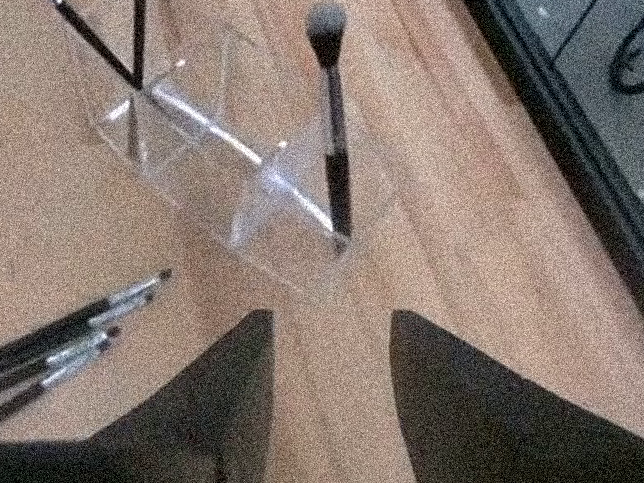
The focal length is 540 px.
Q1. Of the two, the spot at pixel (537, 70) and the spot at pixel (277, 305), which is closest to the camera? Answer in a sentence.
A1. The spot at pixel (277, 305) is closer to the camera.

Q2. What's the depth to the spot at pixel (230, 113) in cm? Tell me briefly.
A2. 35 centimeters or so.

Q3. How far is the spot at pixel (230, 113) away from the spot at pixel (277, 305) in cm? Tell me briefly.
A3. Around 14 centimeters, point to point.

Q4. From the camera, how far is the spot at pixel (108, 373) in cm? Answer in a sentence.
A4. It's about 27 centimeters away.

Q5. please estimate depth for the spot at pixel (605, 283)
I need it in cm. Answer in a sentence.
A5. That's 36 centimeters.

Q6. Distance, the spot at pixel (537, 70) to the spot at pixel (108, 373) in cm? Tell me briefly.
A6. Straight line: 37 centimeters.

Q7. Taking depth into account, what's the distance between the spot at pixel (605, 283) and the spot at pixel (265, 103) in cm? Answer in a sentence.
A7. The distance is about 26 centimeters.

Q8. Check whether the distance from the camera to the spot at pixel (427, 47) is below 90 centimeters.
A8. yes

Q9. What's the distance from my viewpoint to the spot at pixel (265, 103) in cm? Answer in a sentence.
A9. It's 36 centimeters away.

